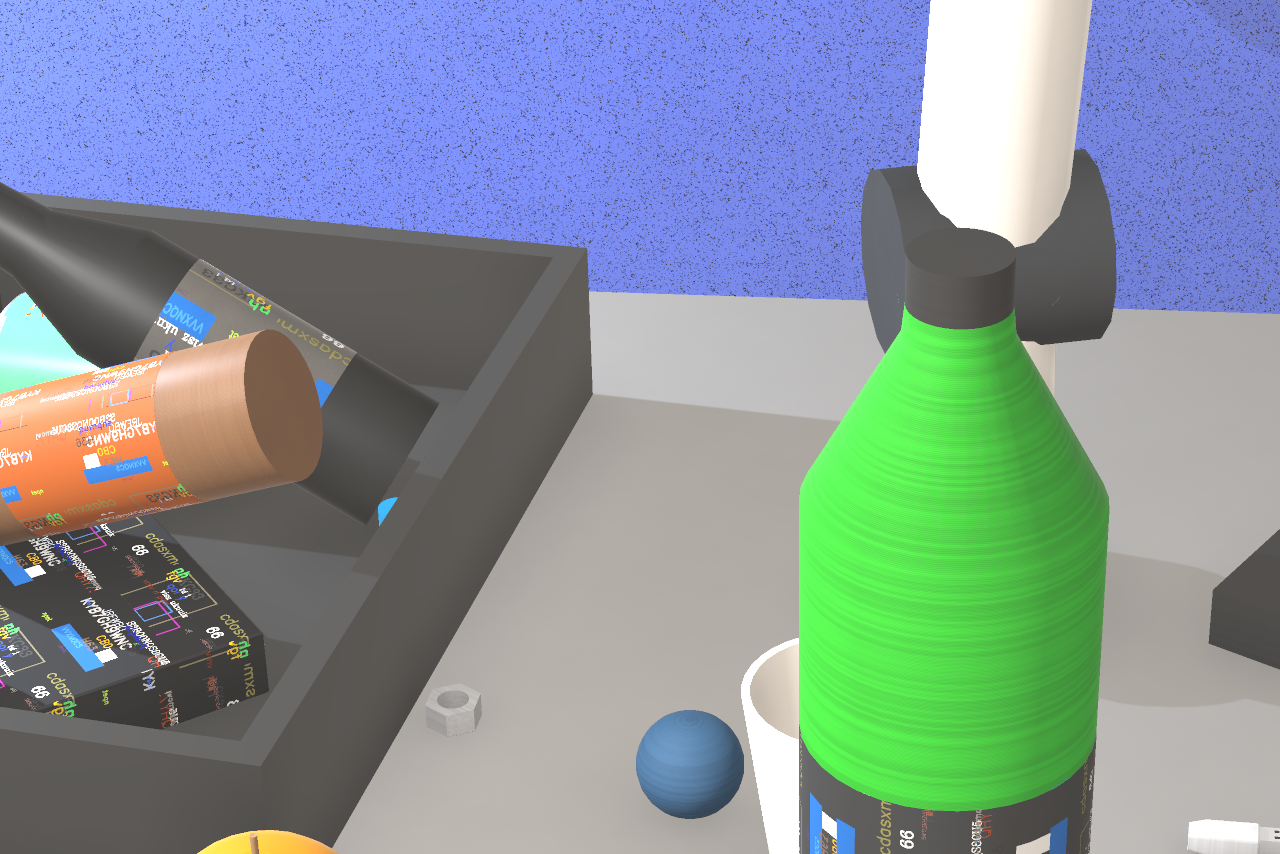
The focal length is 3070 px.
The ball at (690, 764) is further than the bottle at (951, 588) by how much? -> roughly 10.5 in
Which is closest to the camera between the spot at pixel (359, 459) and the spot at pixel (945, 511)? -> the spot at pixel (945, 511)
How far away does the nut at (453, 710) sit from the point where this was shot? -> roughly 46.2 in
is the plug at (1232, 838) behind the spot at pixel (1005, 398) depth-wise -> yes
